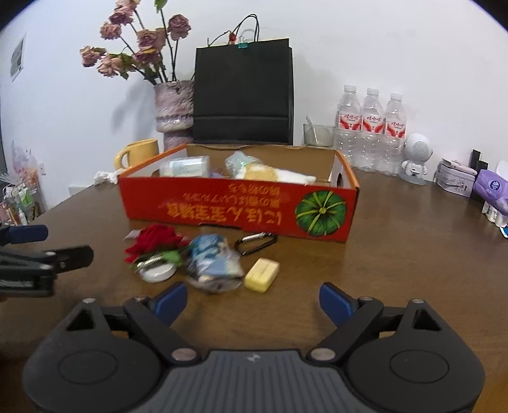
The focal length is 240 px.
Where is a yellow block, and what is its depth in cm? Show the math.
Location: (262, 274)
Edges: (250, 268), (273, 281)
Apparent span = √((273 − 250)² + (281 − 268)²) = 26 px
True span ≈ 2.5 cm
Depth = focal length × true span / apparent span = 240 × 2.5 / 26 = 23.1 cm
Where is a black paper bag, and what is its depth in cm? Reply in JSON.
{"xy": [243, 92], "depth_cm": 50.7}
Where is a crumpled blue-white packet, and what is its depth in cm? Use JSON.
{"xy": [213, 257], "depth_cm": 22.2}
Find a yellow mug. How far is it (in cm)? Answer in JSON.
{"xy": [140, 152], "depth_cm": 55.7}
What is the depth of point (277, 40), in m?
0.42
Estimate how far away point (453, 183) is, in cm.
46.5
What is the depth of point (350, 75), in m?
0.50
